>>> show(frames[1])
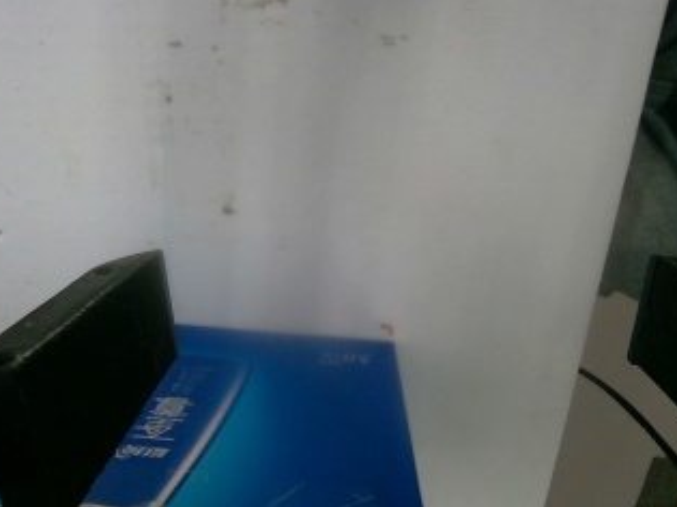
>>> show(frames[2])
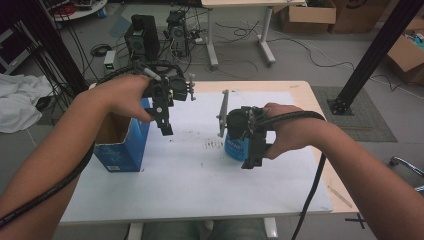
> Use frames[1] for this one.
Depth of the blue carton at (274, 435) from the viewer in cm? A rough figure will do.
Around 23 centimetres.
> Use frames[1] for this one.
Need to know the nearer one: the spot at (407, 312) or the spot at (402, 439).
The spot at (402, 439).
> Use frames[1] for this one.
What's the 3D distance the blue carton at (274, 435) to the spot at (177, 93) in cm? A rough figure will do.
Around 20 centimetres.
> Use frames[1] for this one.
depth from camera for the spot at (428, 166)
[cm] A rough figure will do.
Around 29 centimetres.
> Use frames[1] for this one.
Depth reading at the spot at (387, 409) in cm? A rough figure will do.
Around 25 centimetres.
